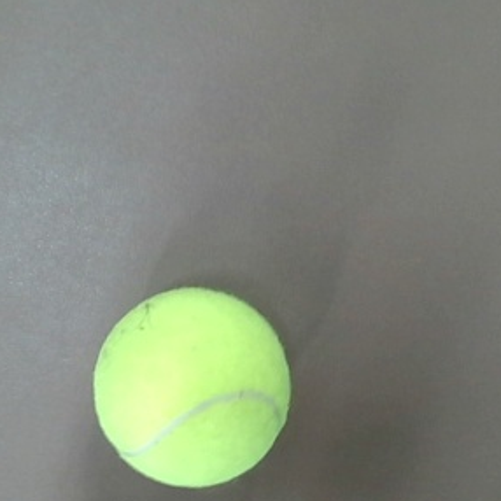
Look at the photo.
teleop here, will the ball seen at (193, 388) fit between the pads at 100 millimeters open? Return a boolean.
true
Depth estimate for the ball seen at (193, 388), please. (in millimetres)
about 175 millimeters
